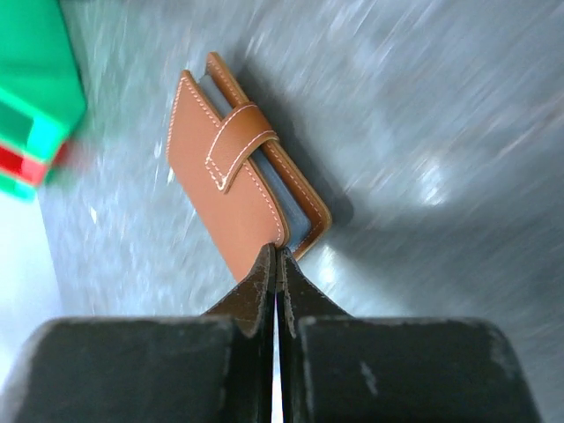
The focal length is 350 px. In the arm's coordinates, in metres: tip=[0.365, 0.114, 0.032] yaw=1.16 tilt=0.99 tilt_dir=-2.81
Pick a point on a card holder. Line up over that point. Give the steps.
Card holder: at (210, 149)
Spot straight below the gripper: (275, 253)
Gap right in the picture ≈ -0.042 m
Gap up in the picture ≈ 0.043 m
Picture right, in the arm's axes = (cos(yaw), sin(yaw)) = (cos(1.16), sin(1.16)) = (0.399, 0.917)
Picture up, in the arm's axes = (-sin(yaw), cos(yaw)) = (-0.917, 0.399)
Move = gap right * picture right + gap up * picture up = -0.042 * (0.399, 0.917) + 0.043 * (-0.917, 0.399) = (-0.056, -0.021) m
Target = tip + move = (0.365, 0.114) + (-0.056, -0.021) = (0.309, 0.093) m
Length of the move = sqrt((-0.056)^2 + (-0.021)^2) = 0.060 m
Lined up already (within 0.02 m)? 0.060 >= 0.02, so no
